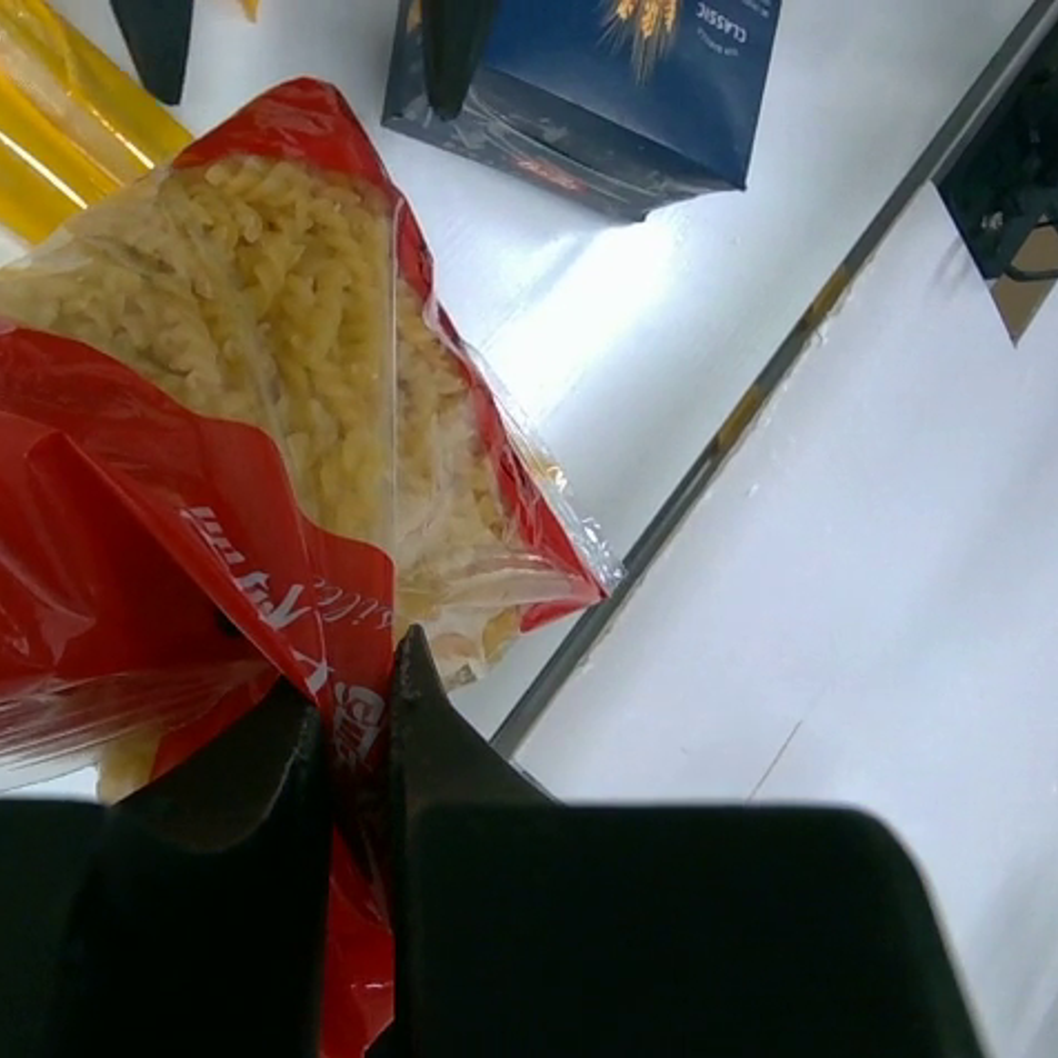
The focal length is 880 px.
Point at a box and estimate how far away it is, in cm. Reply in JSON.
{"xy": [619, 105], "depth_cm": 32.3}
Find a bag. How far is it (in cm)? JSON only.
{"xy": [198, 454], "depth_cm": 12.6}
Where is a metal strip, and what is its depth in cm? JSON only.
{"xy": [999, 72], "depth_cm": 51.5}
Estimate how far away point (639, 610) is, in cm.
43.9
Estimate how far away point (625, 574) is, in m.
0.44
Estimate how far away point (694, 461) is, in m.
0.45
